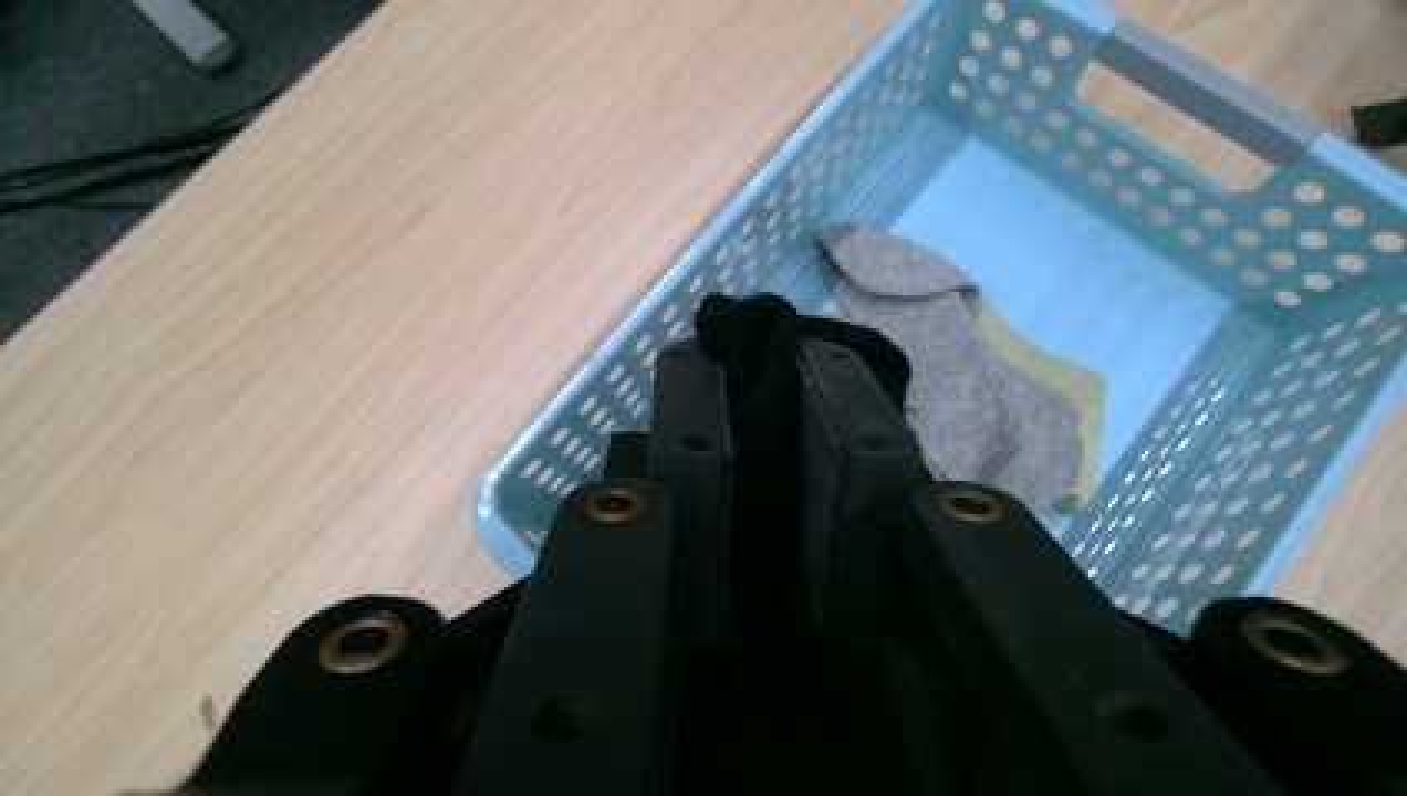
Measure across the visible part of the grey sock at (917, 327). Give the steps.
Real size ≈ 14.7 cm
Edge pixels: (836, 226), (1055, 501)
Size in the image = √((1055 - 836)² + (501 - 226)²) = 352 px
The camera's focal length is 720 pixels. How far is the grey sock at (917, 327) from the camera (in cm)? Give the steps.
Distance from the camera = focal length × real size / size in the image = 720 × 14.7 / 352 = 30.1 cm
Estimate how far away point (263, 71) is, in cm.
117.2
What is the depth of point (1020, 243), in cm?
33.6
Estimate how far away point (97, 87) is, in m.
1.184
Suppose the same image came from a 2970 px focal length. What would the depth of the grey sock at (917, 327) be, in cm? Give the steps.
Distance from the camera = focal length × real size / size in the image = 2970 × 14.7 / 352 = 124.0 cm
